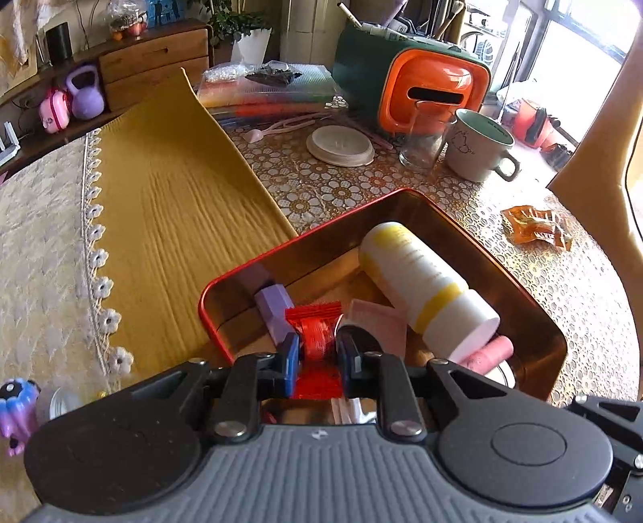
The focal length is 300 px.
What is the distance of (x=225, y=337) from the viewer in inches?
7.50

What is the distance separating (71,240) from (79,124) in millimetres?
1273

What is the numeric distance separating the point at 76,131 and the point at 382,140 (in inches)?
54.28

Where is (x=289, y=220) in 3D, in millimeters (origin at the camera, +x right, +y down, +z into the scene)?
(-27, -43, 273)

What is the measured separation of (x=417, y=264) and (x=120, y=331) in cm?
21.6

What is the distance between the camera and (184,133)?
1.038ft

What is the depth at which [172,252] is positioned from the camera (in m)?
0.235

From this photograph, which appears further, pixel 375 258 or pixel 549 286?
pixel 549 286

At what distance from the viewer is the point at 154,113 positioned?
33.5 centimetres

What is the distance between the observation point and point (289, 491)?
4.2 centimetres

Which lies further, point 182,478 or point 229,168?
point 229,168

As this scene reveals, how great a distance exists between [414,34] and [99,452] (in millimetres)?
465

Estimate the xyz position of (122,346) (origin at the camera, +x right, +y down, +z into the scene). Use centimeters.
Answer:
(-14.3, 5.8, 18.1)

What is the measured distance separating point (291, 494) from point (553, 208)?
1.663 ft

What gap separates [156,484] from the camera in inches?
1.48

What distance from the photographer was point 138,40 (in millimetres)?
837

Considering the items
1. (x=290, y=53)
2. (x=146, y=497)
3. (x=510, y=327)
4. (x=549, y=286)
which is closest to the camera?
(x=146, y=497)

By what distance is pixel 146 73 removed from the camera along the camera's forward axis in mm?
958

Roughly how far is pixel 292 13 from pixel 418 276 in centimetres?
154.2

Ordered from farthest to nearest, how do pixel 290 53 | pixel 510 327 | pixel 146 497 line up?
pixel 290 53 > pixel 510 327 > pixel 146 497

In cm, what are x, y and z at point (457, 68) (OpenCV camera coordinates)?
(18.0, -25.9, 29.7)

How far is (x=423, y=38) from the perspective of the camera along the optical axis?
10.87 inches

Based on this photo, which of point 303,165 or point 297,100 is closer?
point 303,165
